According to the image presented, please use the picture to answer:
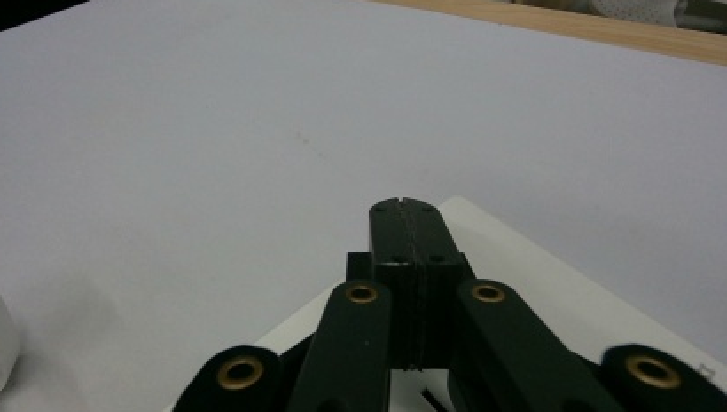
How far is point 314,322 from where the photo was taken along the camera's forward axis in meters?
0.097

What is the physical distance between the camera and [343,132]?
202 mm

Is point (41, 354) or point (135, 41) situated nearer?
point (41, 354)

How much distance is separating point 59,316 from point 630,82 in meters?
0.287

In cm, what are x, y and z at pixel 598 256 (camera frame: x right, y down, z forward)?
(8.4, 1.8, 13.6)

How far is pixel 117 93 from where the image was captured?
10.23 inches

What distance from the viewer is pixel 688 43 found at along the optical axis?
0.271 m

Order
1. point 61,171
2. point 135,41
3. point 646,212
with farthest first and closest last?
point 135,41 > point 61,171 > point 646,212

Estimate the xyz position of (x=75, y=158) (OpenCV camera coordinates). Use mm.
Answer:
(-158, -26, 211)

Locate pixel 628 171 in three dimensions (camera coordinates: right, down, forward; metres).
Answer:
(0.113, -0.015, 0.163)

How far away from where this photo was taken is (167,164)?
199 mm

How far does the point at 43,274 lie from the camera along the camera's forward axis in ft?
0.509

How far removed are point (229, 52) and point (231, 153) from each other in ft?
0.421

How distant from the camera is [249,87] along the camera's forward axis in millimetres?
246

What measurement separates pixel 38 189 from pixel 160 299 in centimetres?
11.3

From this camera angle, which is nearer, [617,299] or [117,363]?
[617,299]

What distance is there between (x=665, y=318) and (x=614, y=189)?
58 millimetres

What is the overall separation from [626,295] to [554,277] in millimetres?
40

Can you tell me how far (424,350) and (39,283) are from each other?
0.163 meters

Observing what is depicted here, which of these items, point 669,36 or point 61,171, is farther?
point 669,36

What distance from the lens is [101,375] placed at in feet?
0.405

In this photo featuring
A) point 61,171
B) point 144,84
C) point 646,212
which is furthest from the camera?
point 144,84

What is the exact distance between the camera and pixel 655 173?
6.32 inches
